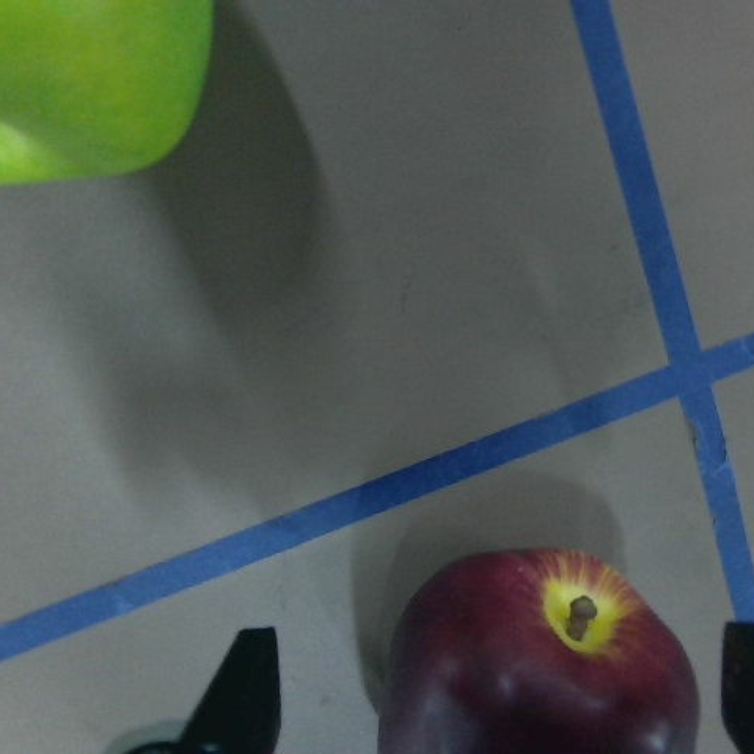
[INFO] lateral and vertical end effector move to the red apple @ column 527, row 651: right 0.3 inches, down 0.1 inches
